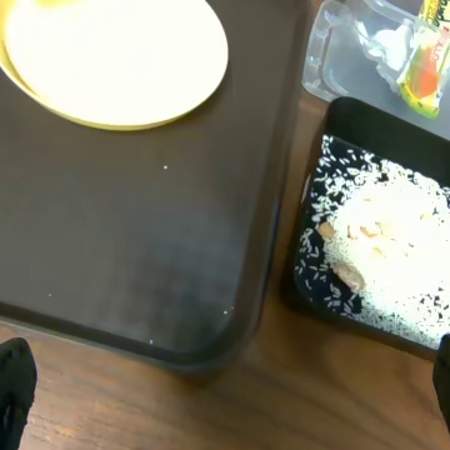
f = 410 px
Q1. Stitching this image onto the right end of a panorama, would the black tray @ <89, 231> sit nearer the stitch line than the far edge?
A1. yes

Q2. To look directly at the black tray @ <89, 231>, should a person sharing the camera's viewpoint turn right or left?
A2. left

